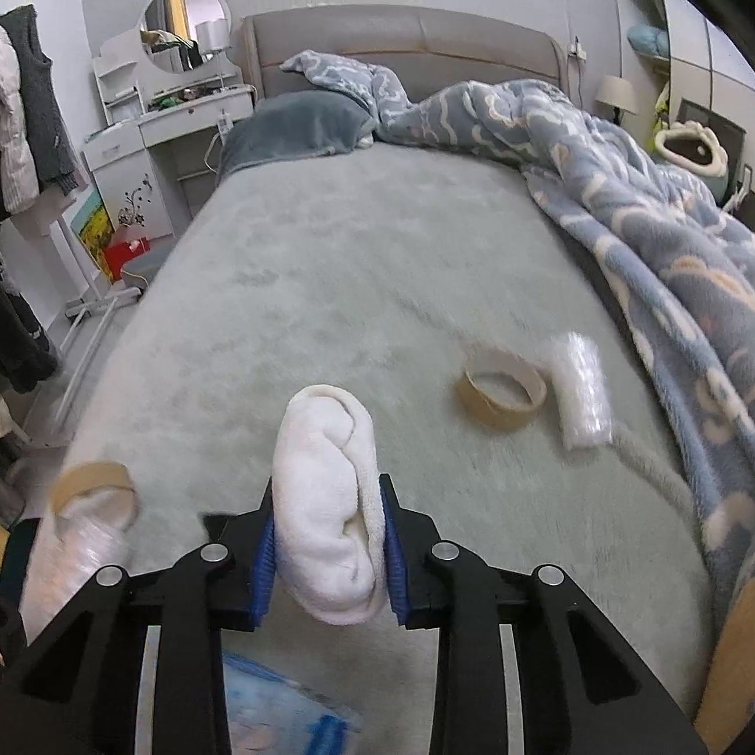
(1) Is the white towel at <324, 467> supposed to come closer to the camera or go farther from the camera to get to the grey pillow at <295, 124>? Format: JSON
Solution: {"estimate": "farther"}
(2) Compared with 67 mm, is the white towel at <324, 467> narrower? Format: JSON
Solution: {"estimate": true}
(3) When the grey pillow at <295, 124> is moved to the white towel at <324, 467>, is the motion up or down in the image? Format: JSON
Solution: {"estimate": "down"}
